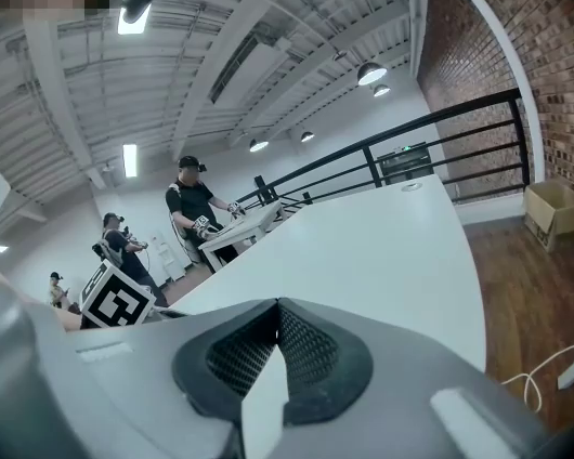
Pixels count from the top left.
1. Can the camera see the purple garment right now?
No.
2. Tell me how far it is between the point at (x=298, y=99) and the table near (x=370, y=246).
About 5.120m.
